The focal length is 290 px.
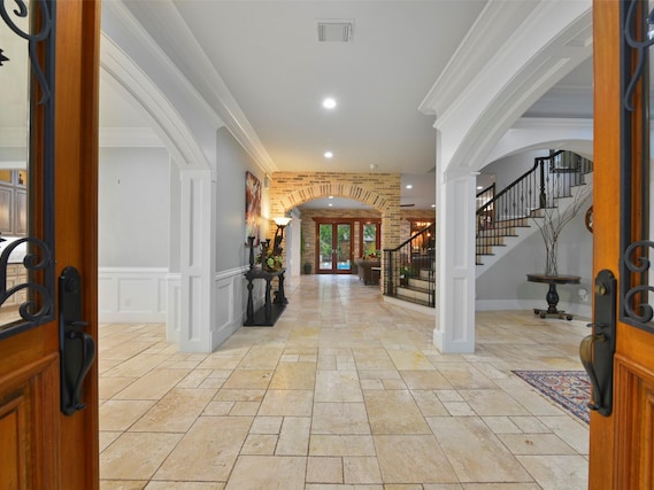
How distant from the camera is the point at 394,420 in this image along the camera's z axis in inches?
80.3

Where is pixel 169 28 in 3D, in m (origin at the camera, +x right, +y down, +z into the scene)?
(-1.17, -1.62, 2.21)

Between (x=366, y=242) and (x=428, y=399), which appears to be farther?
(x=366, y=242)

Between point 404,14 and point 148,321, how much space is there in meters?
4.96

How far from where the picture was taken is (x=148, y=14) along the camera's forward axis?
81.0 inches

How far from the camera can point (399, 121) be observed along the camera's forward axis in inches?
154

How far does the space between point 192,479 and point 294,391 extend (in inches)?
38.9

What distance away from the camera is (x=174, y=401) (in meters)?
2.32

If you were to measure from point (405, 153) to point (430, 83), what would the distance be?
236 cm

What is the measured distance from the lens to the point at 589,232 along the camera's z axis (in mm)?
5132

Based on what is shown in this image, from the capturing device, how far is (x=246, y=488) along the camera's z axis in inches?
59.0

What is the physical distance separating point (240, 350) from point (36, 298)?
293cm

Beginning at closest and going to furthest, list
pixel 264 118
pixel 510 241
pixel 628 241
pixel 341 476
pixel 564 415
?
pixel 628 241 → pixel 341 476 → pixel 564 415 → pixel 264 118 → pixel 510 241

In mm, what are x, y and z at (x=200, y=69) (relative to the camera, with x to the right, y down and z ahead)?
(-1162, -1622, 2738)

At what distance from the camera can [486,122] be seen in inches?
108

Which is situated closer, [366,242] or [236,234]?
[236,234]

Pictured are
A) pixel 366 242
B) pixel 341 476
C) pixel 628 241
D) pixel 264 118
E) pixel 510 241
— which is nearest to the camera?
pixel 628 241

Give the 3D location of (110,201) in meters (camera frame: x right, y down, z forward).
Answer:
(-3.24, -0.66, 4.49)

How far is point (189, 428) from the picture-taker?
78.0 inches

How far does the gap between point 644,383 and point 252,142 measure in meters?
4.85

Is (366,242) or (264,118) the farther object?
(366,242)

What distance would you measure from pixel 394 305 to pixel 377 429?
422 centimetres

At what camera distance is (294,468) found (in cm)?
162
